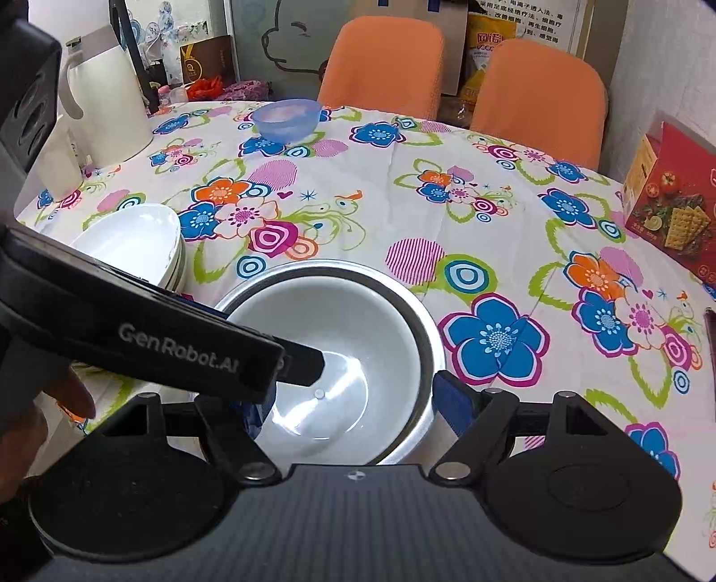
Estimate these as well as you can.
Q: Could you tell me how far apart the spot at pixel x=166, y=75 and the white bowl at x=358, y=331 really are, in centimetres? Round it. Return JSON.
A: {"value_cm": 241}
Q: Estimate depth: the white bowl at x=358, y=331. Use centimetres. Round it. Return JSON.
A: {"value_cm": 18}
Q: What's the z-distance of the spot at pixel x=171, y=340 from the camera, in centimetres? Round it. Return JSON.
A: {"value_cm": 7}
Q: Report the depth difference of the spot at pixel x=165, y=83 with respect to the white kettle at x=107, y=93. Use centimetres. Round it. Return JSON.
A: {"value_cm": 127}
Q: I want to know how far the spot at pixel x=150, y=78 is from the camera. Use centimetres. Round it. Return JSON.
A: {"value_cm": 154}
